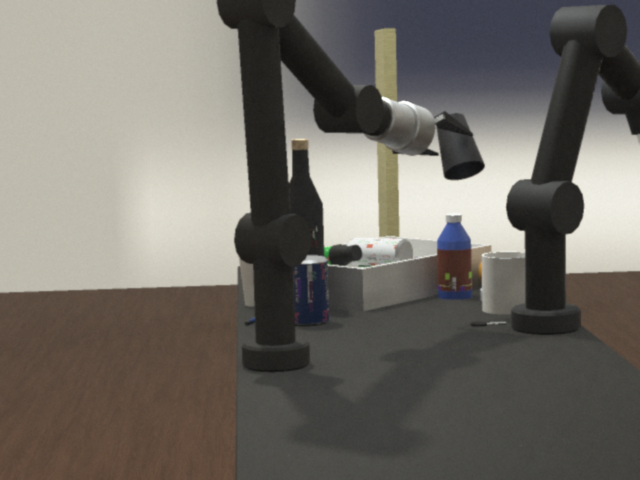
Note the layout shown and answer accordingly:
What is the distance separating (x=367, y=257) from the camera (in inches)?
110.00

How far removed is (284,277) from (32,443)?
2.363 metres

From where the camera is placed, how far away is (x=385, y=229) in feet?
19.265

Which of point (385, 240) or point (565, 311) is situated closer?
point (565, 311)

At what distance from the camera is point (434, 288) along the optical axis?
8.819ft

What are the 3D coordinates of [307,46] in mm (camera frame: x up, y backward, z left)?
(280, -2099, 18)

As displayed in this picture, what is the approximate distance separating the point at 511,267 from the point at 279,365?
22.48 inches

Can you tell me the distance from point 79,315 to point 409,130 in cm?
425.3

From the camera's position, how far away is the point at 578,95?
230.5 centimetres

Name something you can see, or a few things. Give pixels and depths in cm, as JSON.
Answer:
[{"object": "cup", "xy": [459, 153], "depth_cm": 243.3}]

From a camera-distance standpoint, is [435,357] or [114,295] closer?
[435,357]

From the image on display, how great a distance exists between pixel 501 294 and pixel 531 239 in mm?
199

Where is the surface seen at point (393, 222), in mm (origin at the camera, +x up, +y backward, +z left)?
(70, -5798, -293)

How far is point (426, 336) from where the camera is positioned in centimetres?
230.0

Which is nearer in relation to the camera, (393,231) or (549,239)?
(549,239)

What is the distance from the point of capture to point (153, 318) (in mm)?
6251

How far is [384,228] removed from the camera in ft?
19.399

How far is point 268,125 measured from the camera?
2033 millimetres
